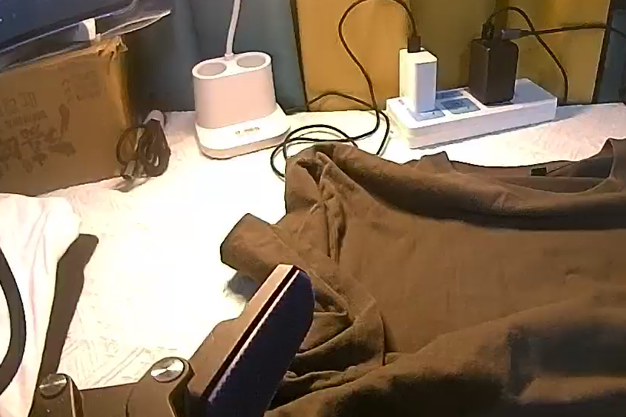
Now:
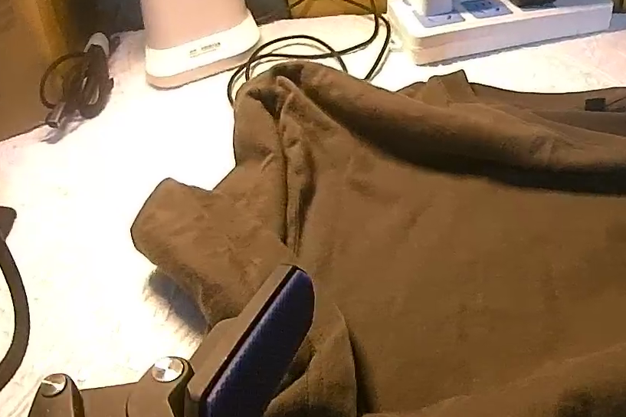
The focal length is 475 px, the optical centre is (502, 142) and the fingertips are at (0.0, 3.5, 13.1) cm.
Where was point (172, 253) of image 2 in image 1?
[258, 257]
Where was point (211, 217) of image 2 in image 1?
[281, 238]
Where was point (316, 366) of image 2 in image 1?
[357, 321]
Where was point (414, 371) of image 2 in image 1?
[419, 331]
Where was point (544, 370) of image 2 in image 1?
[498, 320]
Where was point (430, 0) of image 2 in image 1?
[419, 100]
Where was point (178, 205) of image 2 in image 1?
[259, 230]
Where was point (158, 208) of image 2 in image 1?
[245, 231]
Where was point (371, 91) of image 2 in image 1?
[383, 163]
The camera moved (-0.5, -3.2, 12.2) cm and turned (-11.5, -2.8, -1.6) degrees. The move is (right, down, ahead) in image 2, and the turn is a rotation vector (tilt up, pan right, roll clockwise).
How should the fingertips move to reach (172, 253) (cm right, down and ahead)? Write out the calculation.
Match in image 1: (258, 257)
Lens distortion: too large to triangulate
Depth ≈ 15.7 cm
Right of the camera ≈ -13.6 cm
Down from the camera ≈ 4.6 cm
Offset = (right, down, depth) − fingertips = (-13.6, 4.6, 15.7) − (0.0, 3.5, 13.1) = (-13.6, 1.1, 2.6) cm
Between the fingers? no
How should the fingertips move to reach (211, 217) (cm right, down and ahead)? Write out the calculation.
Match in image 1: (281, 238)
Lens distortion: too large to triangulate
Depth ≈ 18.1 cm
Right of the camera ≈ -13.0 cm
Down from the camera ≈ 3.3 cm
Offset = (right, down, depth) − fingertips = (-13.0, 3.3, 18.1) − (0.0, 3.5, 13.1) = (-13.0, -0.2, 5.0) cm
Between the fingers? no
